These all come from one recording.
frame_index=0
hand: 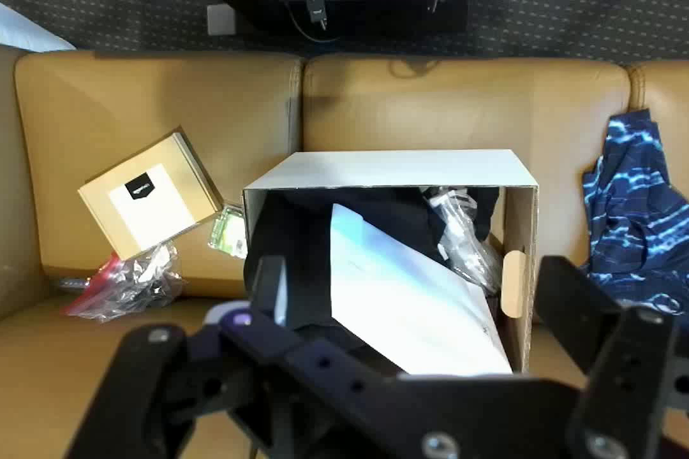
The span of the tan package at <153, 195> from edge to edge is 17 cm.
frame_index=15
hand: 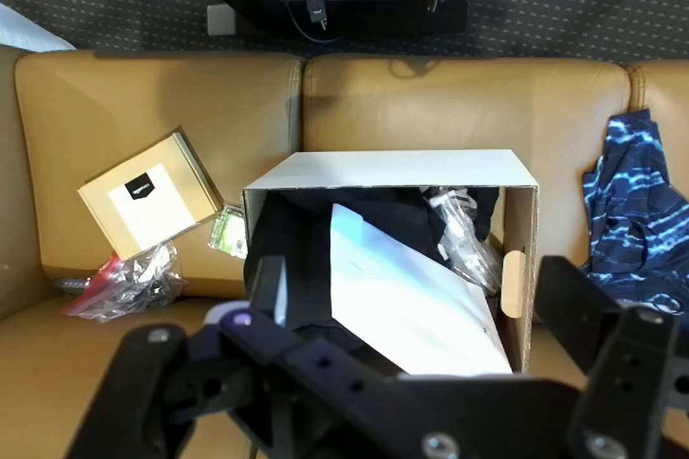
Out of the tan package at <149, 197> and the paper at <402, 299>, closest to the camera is the paper.
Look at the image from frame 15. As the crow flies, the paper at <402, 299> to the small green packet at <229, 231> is 43 cm.
